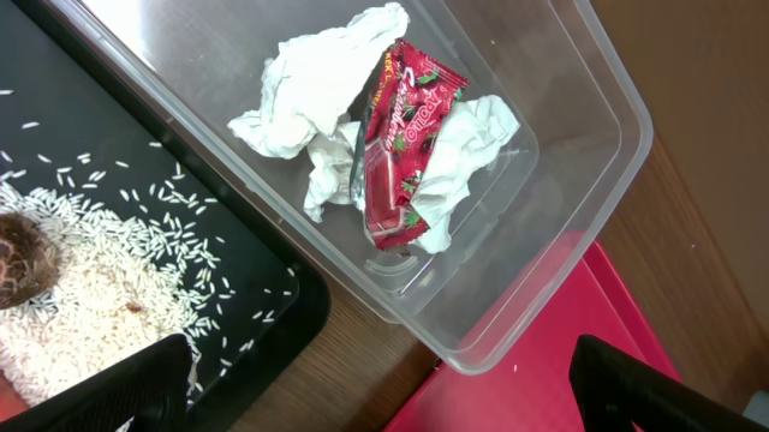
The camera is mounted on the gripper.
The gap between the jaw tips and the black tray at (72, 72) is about 8.8 in.
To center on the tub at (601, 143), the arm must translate right.
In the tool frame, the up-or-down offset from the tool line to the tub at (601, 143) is 0.2 in up.
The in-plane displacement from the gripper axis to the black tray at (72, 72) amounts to 6.4 in left and 2.0 in up.
